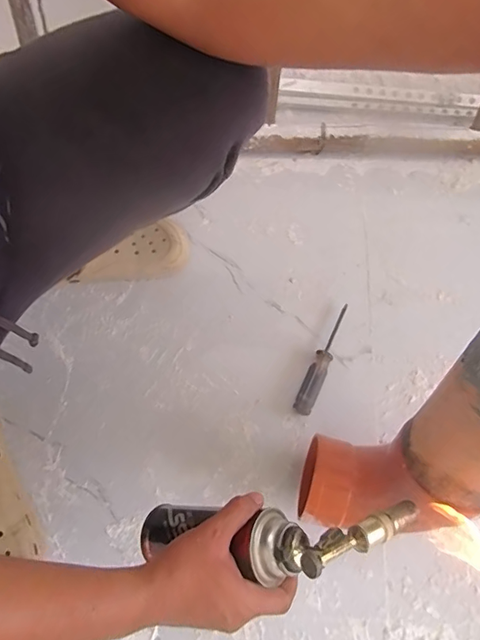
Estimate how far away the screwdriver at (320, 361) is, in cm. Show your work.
Edges: (345, 303), (299, 414)
True size parallel to the image plane ~ 19.2 cm
Size in the image = sqrt((345 - 299)**2 + (414 - 303)**2) = 120 px
Focal length ~ 430 px
Distance = focal length * true size / size in the image = 430 * 19.2 / 120 = 68.8 cm
